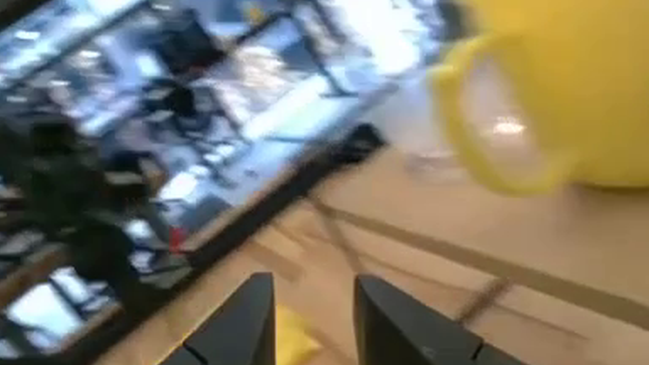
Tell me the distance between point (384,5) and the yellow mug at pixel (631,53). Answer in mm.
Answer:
4986 mm
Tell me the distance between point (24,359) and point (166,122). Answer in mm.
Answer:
4135 mm
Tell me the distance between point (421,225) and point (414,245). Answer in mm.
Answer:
13 mm
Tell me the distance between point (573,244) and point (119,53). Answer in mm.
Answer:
4687 mm
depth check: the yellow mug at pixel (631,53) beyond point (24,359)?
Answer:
No
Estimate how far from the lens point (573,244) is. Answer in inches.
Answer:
8 in
